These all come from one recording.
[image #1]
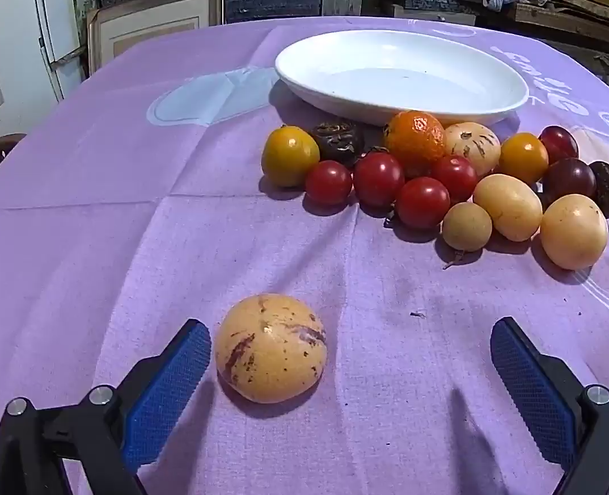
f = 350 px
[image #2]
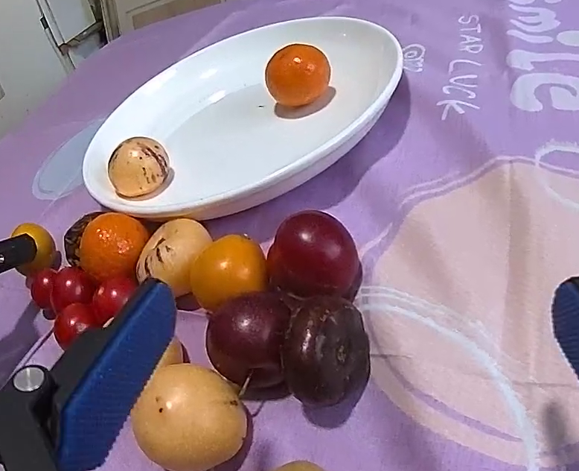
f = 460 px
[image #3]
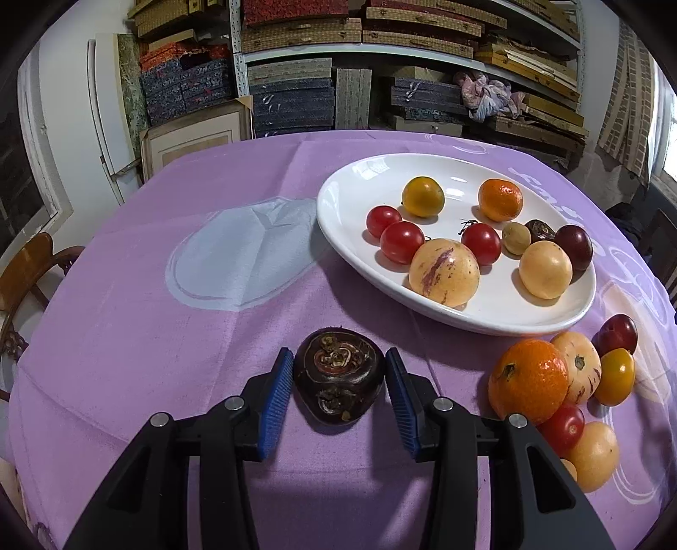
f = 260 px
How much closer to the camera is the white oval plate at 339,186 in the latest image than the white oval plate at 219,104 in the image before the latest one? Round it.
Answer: 6 in
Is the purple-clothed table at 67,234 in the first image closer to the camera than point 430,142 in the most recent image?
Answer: yes
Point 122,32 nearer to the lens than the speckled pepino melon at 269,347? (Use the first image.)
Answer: no
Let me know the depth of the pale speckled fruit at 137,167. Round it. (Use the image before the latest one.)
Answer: 12 in
